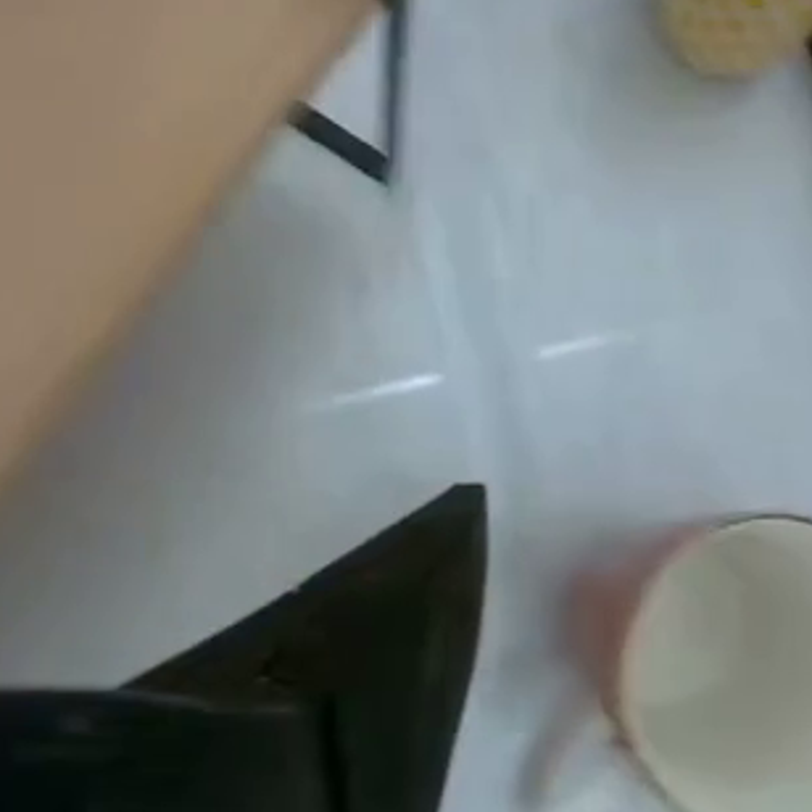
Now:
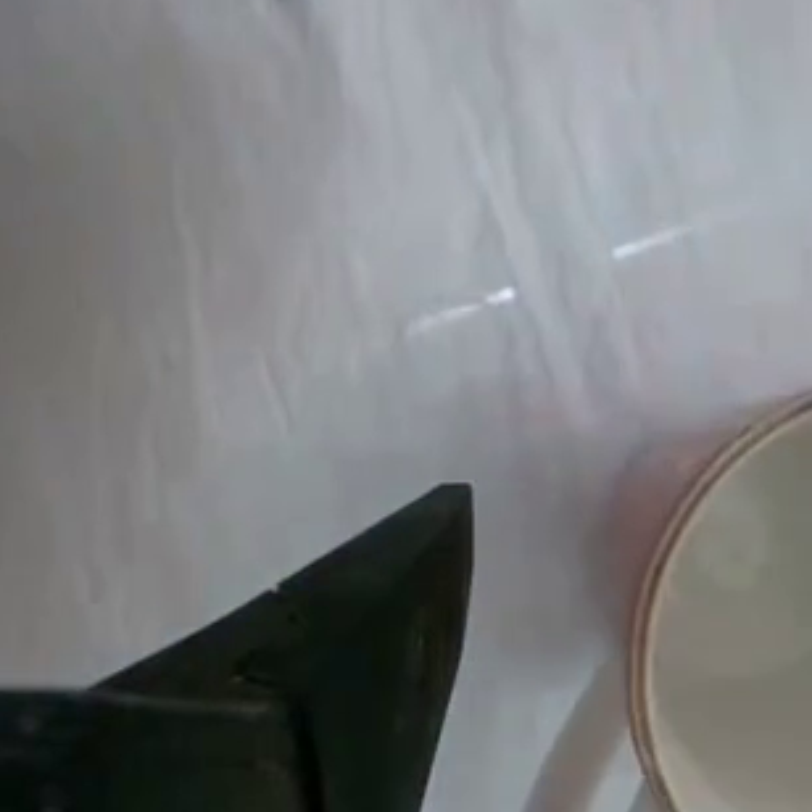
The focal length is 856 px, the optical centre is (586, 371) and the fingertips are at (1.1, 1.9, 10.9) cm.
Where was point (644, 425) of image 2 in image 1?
[595, 526]
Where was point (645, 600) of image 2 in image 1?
[620, 642]
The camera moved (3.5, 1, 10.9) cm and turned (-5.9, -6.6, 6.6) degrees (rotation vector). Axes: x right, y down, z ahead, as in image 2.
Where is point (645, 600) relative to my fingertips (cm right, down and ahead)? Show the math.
Match in image 1: (620, 642)
Lens distortion: small
Corrected for the turn = (620, 642) rotated by (5.9, 6.6, -6.6) degrees = (743, 540)
Disparity in x = 743 - 645 = 98 px
Pixels from centre = 743 - 586 = 157 px
Depth = (focal length · move right - pixels from centre · move ahead) / disparity = (856 · 3.5 - 157 · 10.9) / 98 = (2996 - 1711.3) / 98 = 1284.7 / 98 = 13.1 cm
Right of the camera = (x - centre x) · depth / focal length = (645 - 586) · 13.1 / 856 = 0.9 cm
Down from the camera = (y - centre y) · depth / focal length = (600 - 371) · 13.1 / 856 = 3.5 cm
Offset = (right, down, depth) - fingertips = (0.9, 3.5, 13.1) - (1.1, 1.9, 10.9) = (-0.2, 1.6, 2.2) cm
If I closed now, would that point be between the fingertips? no
